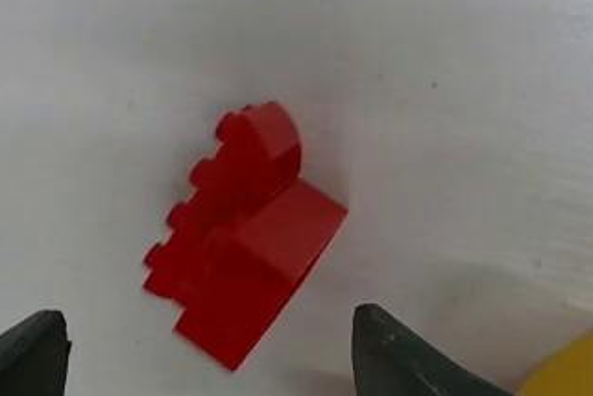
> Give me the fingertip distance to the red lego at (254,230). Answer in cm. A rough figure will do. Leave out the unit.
4
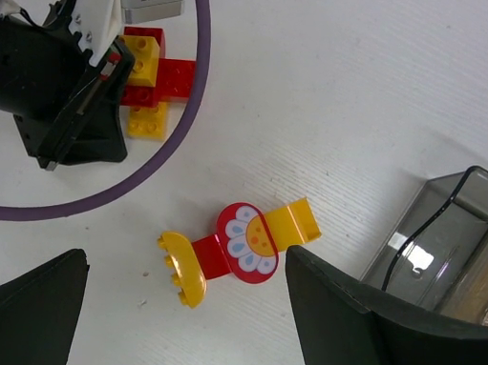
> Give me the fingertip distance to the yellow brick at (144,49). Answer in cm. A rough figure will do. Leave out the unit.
18
